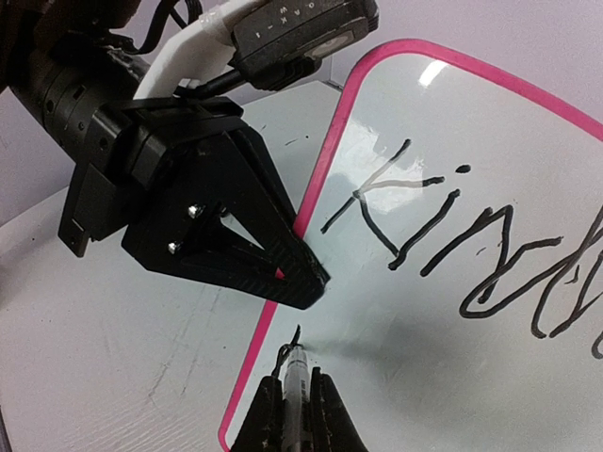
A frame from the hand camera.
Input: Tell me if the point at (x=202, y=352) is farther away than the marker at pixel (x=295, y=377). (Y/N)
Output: Y
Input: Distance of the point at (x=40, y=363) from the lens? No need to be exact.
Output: 253 millimeters
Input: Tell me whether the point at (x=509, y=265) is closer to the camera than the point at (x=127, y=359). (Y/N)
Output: Y
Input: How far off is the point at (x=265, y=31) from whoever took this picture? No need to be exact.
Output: 95 millimeters
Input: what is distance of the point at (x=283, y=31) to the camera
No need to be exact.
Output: 94 millimeters
